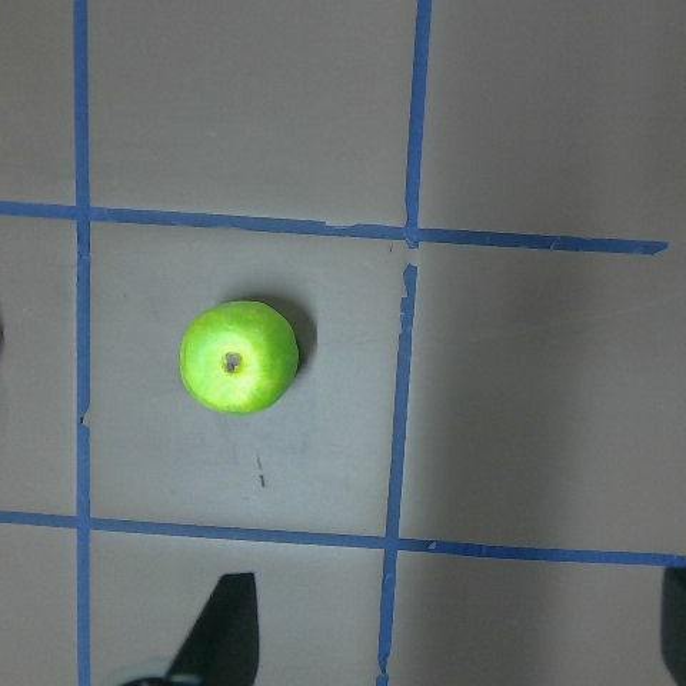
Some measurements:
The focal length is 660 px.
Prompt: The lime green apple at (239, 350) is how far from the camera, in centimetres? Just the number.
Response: 42.4

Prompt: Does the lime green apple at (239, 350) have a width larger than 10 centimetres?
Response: no

